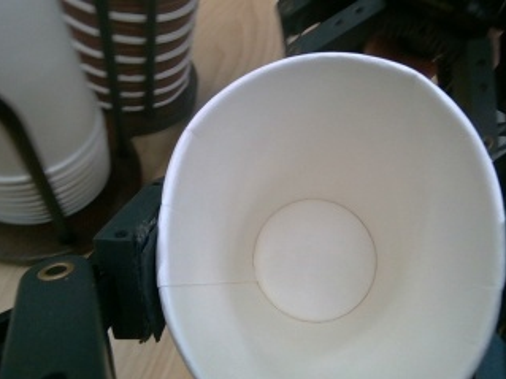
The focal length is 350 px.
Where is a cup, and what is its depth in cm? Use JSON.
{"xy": [327, 238], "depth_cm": 10.6}
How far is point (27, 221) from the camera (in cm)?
18.3
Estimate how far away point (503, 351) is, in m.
0.206
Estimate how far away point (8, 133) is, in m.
0.110
